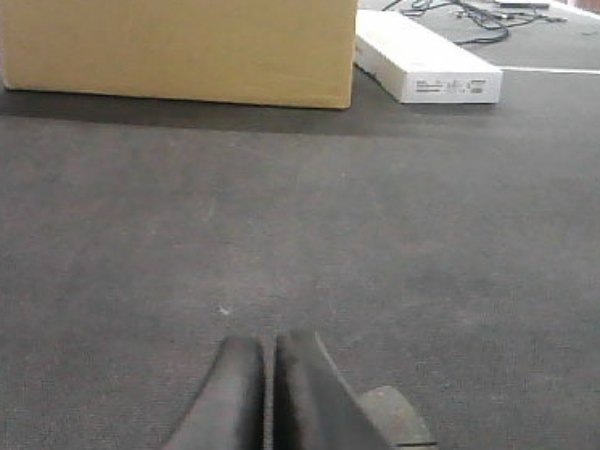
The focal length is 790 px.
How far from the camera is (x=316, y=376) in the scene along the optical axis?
10.5 centimetres

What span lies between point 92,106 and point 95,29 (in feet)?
0.33

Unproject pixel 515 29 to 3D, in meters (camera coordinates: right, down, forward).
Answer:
(0.493, -0.449, 1.834)

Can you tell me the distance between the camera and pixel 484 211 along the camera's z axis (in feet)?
2.38

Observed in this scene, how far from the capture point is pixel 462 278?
0.59 m

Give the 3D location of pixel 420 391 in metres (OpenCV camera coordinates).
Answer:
(0.067, 0.093, 0.454)

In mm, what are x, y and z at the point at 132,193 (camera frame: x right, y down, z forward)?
(-153, -28, 719)

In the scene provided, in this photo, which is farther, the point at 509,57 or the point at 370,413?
the point at 509,57

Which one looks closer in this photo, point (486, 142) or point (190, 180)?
point (190, 180)

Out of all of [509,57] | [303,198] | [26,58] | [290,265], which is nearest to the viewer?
[290,265]

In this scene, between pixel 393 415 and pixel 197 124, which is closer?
pixel 393 415

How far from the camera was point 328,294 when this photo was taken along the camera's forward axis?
0.56 m

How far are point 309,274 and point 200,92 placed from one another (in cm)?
51.8

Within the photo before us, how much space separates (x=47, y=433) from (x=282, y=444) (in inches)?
13.20

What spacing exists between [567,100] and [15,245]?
0.85 m

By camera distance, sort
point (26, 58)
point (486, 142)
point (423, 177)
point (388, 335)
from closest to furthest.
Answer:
point (388, 335)
point (423, 177)
point (486, 142)
point (26, 58)

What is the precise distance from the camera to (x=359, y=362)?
47.9 cm

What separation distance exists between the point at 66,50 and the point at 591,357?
76.7 centimetres

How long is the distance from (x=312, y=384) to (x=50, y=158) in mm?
749

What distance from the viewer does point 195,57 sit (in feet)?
3.33

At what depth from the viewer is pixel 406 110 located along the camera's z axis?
1.06 m

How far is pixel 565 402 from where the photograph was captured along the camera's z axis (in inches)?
17.91

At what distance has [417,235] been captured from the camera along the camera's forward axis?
665 millimetres
